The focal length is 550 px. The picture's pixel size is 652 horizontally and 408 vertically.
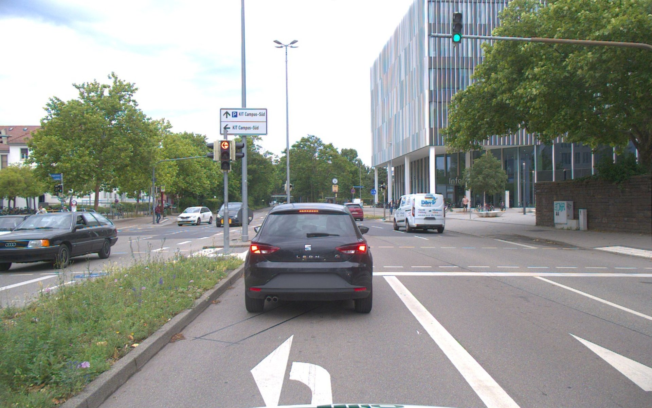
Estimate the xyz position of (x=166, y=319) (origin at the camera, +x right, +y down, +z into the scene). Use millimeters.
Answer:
(-1883, 1298, 6280)

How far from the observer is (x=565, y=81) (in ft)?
69.8

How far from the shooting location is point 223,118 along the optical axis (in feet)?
65.9

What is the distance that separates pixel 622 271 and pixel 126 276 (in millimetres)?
10230

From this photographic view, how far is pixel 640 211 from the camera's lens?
22662mm

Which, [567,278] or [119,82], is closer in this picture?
[567,278]

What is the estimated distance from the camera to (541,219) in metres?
30.6

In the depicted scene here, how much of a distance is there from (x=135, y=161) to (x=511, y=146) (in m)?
47.9

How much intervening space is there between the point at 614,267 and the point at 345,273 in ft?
29.0

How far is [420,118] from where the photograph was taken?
73.1 m

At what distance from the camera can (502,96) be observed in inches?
885

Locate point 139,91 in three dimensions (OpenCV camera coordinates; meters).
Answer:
(-17.58, -9.55, 50.23)

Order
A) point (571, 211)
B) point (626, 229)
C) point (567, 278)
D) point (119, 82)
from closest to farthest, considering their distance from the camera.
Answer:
point (567, 278) → point (626, 229) → point (571, 211) → point (119, 82)

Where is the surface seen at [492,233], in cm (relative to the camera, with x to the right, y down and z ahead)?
(790, 152, 2683)

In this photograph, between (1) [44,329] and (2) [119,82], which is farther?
(2) [119,82]

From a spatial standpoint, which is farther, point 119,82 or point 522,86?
point 119,82

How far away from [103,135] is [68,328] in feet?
163

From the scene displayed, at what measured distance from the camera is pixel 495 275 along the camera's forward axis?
11204mm

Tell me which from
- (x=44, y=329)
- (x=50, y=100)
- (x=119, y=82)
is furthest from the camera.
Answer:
(x=119, y=82)

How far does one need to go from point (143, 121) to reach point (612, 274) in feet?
145

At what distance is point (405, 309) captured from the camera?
7687 millimetres

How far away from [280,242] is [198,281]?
2667 millimetres

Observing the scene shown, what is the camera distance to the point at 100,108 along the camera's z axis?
157 ft
